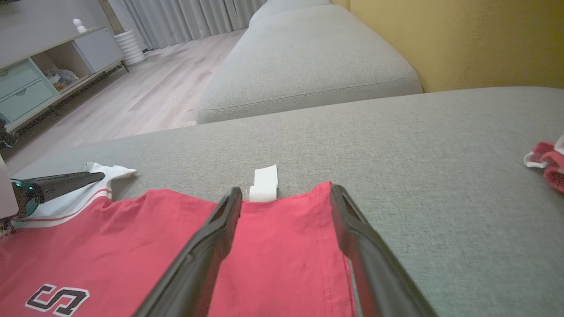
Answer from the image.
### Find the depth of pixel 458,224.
6.5in

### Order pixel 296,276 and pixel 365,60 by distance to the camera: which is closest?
pixel 296,276

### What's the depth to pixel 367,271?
2.6in

